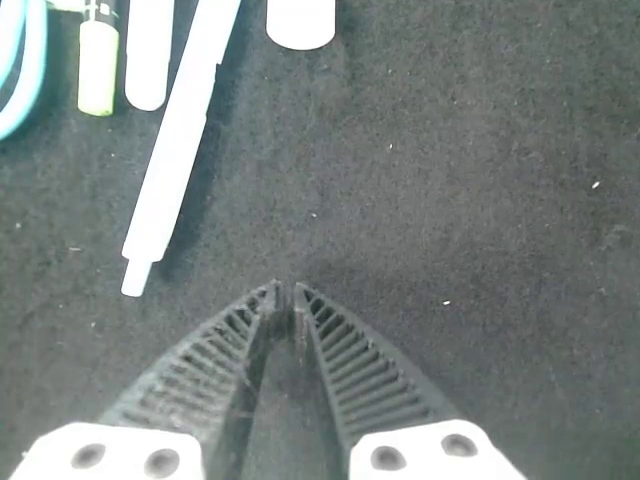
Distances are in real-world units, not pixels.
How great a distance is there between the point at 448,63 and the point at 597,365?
11.3cm

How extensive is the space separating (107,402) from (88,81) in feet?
0.34

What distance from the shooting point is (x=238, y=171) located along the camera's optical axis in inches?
5.97

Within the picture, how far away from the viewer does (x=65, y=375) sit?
0.484ft

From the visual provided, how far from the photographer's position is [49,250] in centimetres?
14.9

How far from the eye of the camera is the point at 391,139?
0.15 meters

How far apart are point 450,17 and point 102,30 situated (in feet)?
0.37

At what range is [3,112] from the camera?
0.15 meters

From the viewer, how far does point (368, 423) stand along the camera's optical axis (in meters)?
0.08

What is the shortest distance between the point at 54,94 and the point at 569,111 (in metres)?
0.17

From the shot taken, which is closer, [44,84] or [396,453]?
[396,453]

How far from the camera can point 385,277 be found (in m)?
0.15

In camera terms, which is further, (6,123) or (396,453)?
(6,123)

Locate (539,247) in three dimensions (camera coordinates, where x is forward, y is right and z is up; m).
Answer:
(0.152, 0.070, -0.002)

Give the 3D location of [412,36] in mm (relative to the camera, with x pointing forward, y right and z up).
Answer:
(149, 26, 67)

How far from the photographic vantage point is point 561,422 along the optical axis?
152 mm
